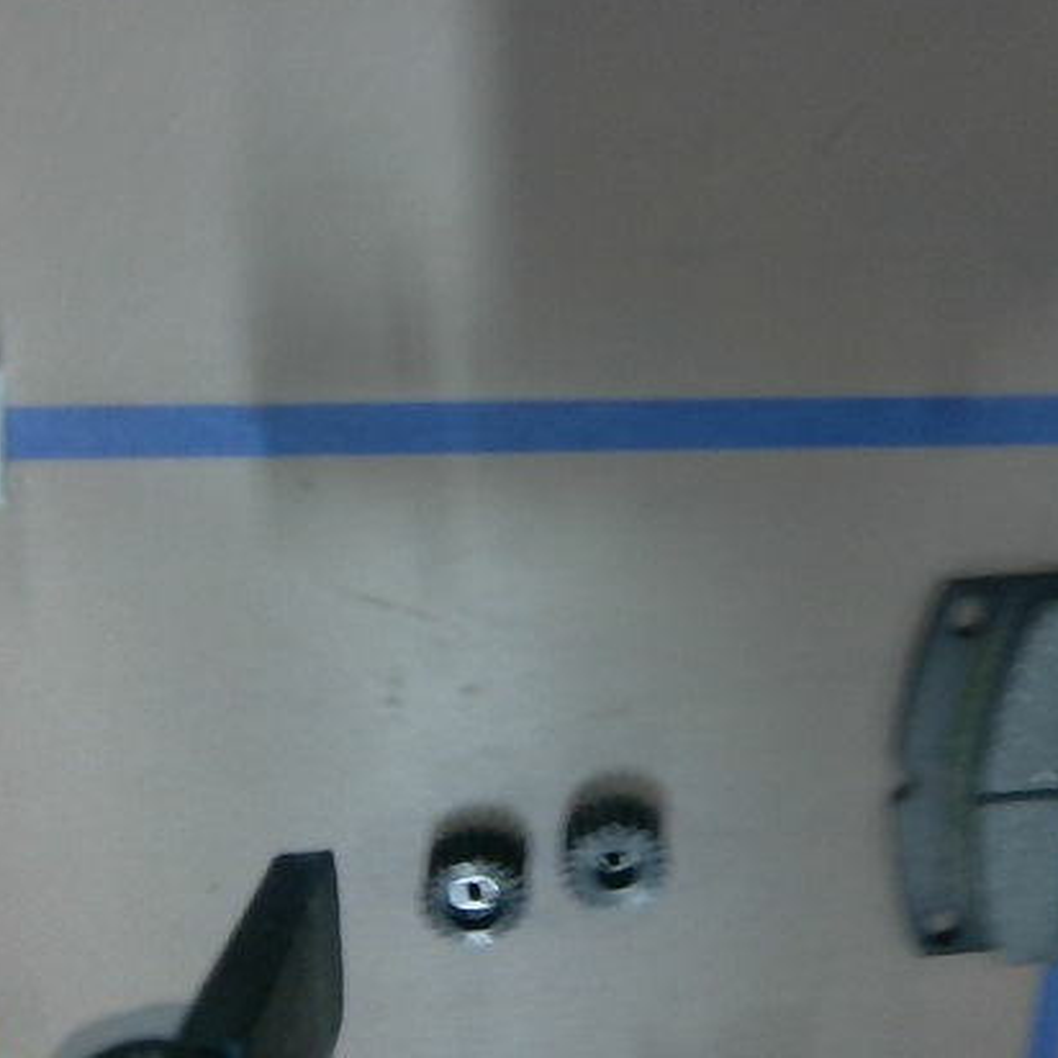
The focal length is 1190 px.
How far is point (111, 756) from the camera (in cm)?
23.5
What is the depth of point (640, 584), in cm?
23.1
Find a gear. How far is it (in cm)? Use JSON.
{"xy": [615, 864], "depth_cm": 24.2}
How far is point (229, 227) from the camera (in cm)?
20.5
